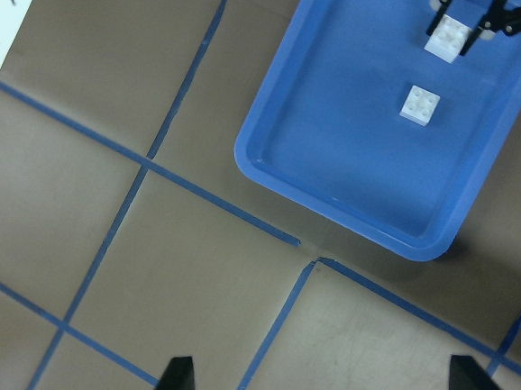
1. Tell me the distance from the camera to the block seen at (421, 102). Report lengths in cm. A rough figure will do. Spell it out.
forty-seven centimetres
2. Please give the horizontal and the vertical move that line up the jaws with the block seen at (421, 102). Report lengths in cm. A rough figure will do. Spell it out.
thirteen centimetres to the right / fourteen centimetres up
